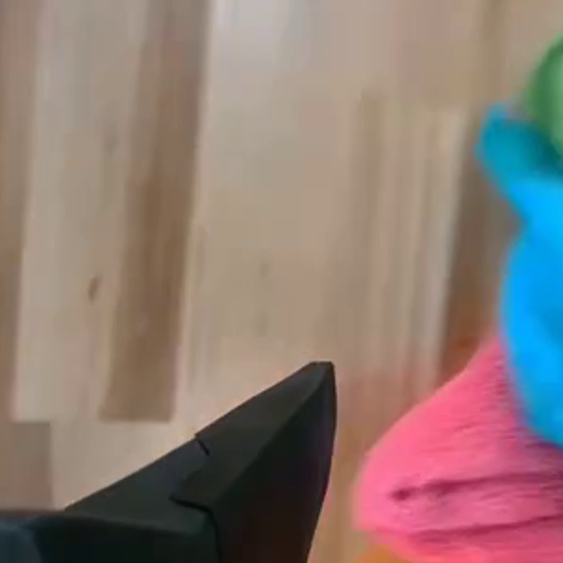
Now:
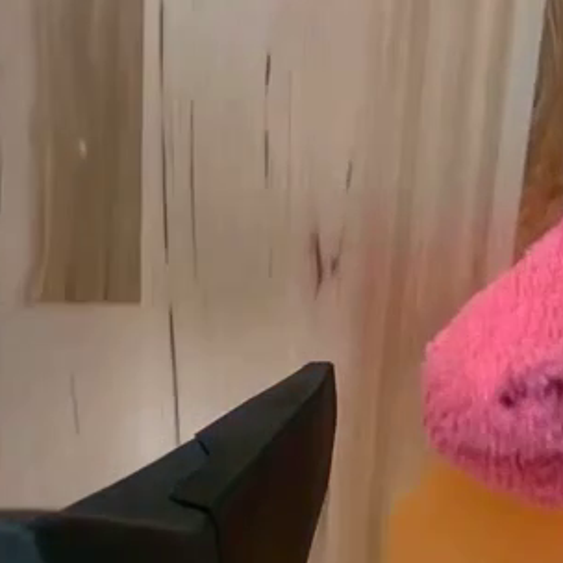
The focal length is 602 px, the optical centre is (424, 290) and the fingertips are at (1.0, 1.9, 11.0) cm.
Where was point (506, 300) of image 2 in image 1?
[416, 427]
